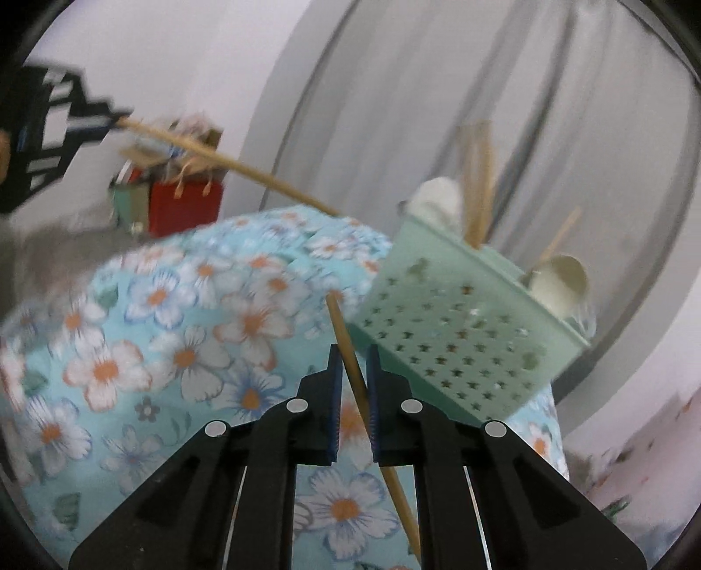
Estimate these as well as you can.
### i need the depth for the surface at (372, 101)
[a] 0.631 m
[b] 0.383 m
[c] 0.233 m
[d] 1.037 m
d

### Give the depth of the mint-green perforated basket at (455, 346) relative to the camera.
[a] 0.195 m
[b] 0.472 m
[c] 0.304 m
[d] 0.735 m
a

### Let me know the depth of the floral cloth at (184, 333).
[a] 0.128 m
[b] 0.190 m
b

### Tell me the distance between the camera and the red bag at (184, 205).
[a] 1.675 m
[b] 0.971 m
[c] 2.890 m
b

